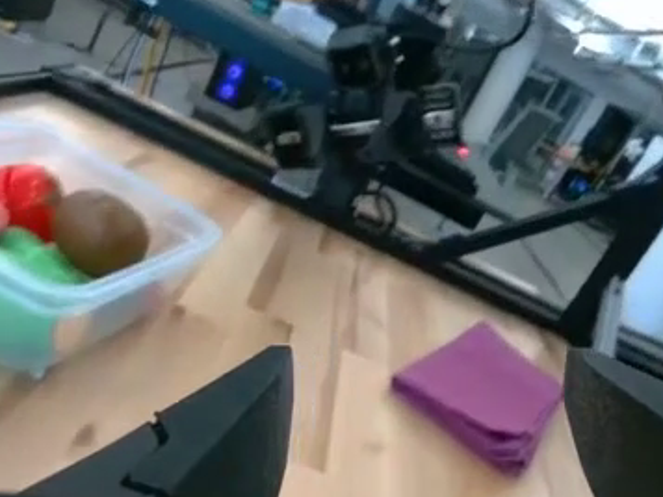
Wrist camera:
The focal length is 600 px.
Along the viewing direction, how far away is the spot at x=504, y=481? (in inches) About 16.8 in.
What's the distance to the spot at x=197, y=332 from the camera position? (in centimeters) About 43.3 cm.
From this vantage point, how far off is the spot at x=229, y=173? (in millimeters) About 767 mm.
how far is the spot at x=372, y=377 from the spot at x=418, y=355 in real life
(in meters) About 0.081 m.
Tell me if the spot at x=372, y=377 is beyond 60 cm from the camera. No.
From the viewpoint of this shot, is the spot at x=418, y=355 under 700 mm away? Yes.
